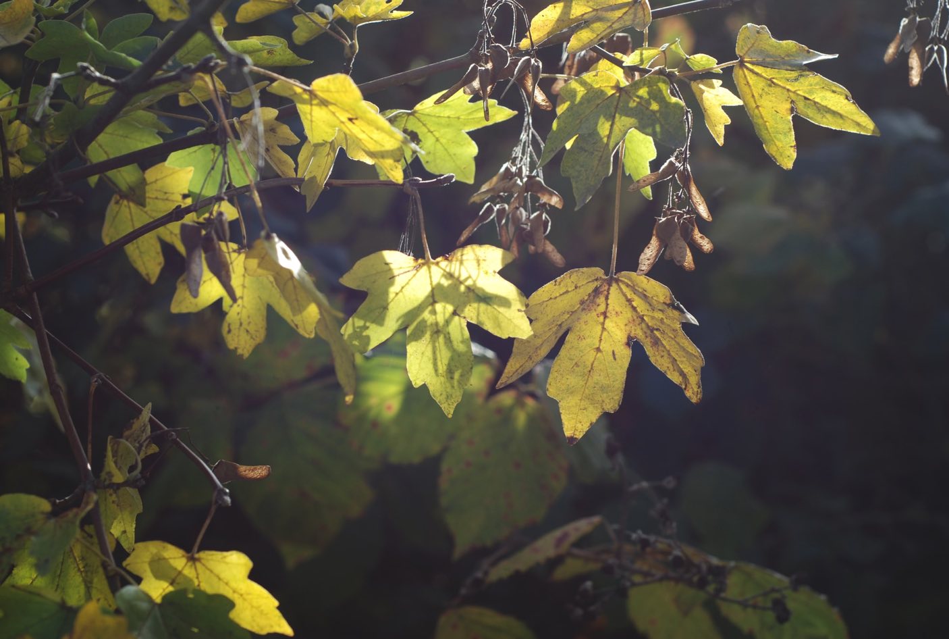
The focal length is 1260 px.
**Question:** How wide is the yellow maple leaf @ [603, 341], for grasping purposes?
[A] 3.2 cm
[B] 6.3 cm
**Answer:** B

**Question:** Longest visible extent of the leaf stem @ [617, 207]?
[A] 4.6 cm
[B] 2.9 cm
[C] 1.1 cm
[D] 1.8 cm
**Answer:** A

